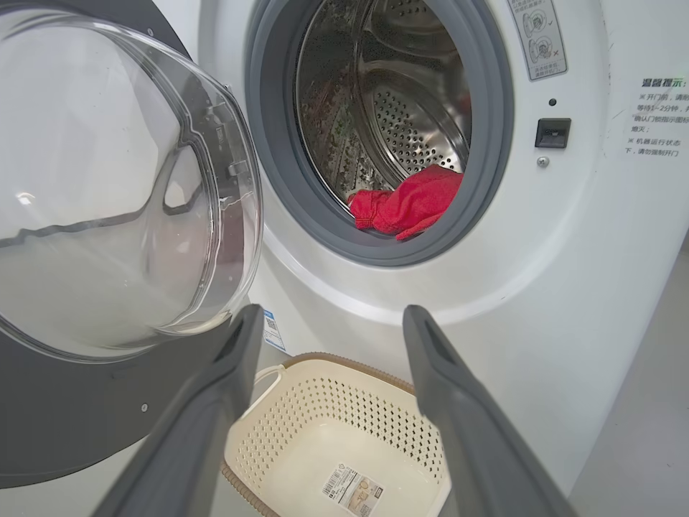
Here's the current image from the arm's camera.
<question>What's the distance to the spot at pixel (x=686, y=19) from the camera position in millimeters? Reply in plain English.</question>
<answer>It's roughly 206 millimeters from the lens.</answer>
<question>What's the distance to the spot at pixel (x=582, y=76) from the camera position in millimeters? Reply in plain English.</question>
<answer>It's roughly 261 millimeters from the lens.</answer>
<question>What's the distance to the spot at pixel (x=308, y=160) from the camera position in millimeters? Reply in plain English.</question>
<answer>It's roughly 577 millimeters from the lens.</answer>
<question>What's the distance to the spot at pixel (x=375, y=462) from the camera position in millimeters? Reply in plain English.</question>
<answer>It's roughly 544 millimeters from the lens.</answer>
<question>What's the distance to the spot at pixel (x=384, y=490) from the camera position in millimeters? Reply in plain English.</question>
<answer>It's roughly 506 millimeters from the lens.</answer>
